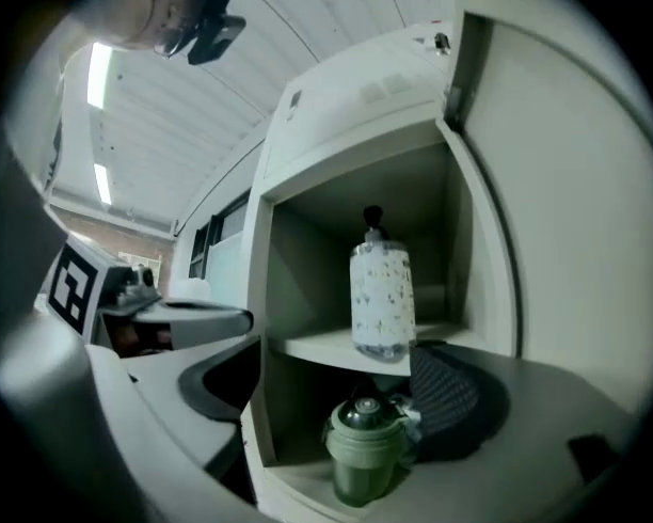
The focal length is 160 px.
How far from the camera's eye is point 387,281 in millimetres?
150

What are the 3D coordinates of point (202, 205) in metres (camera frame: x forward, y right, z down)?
(2.204, -2.029, -0.914)

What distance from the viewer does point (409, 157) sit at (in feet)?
0.592

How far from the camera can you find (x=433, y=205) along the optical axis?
0.287m

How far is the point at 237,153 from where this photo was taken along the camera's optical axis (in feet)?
4.940

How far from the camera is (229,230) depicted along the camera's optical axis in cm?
217.6

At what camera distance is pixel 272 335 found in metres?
0.243

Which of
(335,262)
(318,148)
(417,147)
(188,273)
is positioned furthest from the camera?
(188,273)

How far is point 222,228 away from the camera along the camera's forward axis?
2.398 metres

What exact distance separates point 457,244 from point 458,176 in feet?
0.399

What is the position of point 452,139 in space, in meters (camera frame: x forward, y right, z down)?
(0.089, 0.100, -0.098)

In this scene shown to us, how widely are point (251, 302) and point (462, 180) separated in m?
0.298

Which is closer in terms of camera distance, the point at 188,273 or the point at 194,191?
the point at 194,191

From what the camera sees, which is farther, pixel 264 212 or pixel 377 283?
pixel 264 212

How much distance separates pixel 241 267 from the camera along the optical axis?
0.211 meters

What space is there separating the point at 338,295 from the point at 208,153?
7.751 ft

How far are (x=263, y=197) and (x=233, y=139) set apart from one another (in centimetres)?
200.4

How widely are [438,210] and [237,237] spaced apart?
201.3 centimetres

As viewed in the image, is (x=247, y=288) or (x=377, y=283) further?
(x=247, y=288)

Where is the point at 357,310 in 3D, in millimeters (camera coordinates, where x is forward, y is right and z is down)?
(164, 33, 51)

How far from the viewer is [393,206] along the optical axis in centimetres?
30.4

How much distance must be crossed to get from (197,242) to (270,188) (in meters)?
3.797

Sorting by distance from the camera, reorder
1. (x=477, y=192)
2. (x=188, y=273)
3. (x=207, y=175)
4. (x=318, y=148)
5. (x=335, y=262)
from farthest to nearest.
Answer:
1. (x=188, y=273)
2. (x=207, y=175)
3. (x=335, y=262)
4. (x=318, y=148)
5. (x=477, y=192)
